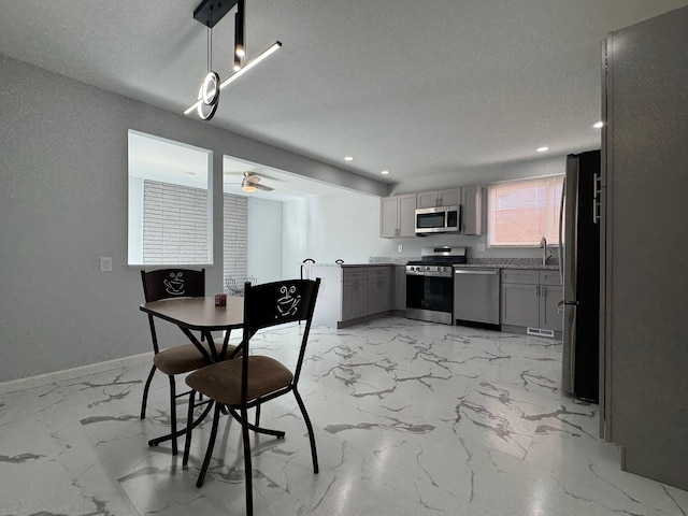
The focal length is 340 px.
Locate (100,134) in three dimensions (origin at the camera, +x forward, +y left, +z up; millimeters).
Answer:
(2930, 2123, 1073)

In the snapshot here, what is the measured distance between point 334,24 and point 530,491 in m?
2.70

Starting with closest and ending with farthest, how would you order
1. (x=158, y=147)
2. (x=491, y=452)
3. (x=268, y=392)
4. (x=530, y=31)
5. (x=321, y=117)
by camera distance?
(x=268, y=392), (x=491, y=452), (x=530, y=31), (x=321, y=117), (x=158, y=147)

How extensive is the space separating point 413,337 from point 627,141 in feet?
10.4

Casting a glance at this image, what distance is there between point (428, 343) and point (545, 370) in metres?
1.24

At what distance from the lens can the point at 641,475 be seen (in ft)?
5.14

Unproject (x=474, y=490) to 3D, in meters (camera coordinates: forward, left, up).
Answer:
(1.47, -0.57, -1.02)

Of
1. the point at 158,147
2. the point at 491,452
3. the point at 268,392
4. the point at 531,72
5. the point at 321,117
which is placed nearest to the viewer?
the point at 268,392

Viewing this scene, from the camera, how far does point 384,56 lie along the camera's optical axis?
2.42m

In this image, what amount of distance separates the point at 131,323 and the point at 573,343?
370cm

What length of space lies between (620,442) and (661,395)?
1.00 feet

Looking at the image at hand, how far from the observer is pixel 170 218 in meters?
6.77

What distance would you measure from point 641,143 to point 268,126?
3233 millimetres

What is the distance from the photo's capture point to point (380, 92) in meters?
2.95

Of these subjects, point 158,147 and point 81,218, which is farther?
point 158,147

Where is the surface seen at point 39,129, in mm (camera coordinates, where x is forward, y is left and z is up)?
(2611, 2368, 998)

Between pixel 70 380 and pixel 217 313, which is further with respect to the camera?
pixel 70 380

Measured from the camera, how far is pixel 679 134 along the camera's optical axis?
1.46 m

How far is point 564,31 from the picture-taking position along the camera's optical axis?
2125 millimetres

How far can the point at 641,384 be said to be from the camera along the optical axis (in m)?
1.55

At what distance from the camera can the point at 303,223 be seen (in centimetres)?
788

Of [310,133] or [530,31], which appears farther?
[310,133]

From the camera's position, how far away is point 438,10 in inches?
77.3
